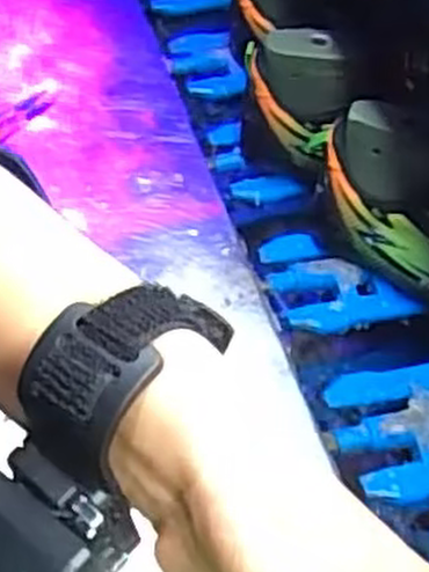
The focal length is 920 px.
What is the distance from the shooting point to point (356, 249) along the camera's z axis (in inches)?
29.37

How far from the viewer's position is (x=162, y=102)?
849 millimetres

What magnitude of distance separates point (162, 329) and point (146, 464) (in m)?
0.04

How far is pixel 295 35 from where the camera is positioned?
2.449 feet

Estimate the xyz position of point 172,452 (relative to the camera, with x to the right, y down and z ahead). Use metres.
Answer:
(-0.011, 0.042, 0.241)

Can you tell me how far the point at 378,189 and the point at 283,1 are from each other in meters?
0.25

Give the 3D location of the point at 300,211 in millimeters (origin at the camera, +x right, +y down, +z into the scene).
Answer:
(75, -67, 824)

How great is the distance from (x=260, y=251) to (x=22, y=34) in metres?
0.33

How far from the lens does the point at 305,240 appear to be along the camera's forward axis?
792 mm

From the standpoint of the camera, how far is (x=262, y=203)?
834 mm

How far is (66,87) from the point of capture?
836 mm

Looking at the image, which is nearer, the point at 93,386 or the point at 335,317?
the point at 93,386

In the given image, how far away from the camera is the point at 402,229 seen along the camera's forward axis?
2.376 feet

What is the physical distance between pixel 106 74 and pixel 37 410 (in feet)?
2.11

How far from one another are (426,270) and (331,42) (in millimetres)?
195

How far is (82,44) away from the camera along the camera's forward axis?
0.88 m

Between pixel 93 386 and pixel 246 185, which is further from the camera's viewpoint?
pixel 246 185

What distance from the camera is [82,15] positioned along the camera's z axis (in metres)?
0.92

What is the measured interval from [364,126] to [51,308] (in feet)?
1.56

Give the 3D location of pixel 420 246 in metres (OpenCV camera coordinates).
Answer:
(0.155, -0.032, 0.727)
